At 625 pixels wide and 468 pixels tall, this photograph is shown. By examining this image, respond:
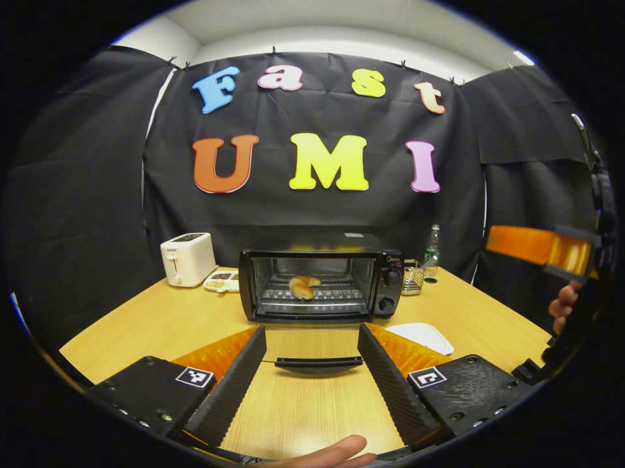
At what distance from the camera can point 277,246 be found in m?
0.404

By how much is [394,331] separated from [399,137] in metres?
0.896

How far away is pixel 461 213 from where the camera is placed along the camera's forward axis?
2.728ft

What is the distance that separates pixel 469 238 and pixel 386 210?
51.1cm

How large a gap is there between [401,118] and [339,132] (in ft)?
1.104

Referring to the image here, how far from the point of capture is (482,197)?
793mm

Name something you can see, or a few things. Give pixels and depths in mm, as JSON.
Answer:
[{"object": "black electric oven", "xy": [318, 285], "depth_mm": 511}]

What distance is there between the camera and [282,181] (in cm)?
79.0

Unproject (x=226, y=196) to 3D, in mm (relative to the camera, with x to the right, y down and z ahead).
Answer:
(-348, -173, 778)

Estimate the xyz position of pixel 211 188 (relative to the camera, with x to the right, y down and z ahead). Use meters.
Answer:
(-0.419, -0.215, 0.772)

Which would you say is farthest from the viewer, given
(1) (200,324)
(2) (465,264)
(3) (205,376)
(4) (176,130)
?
(2) (465,264)

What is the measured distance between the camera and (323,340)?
343mm

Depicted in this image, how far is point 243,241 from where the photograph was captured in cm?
80.8

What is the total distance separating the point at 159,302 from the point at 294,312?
0.379 meters

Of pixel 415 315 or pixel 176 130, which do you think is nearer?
pixel 415 315

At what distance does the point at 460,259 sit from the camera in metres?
0.872

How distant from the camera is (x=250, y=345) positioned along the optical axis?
104mm

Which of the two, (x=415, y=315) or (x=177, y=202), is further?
(x=177, y=202)
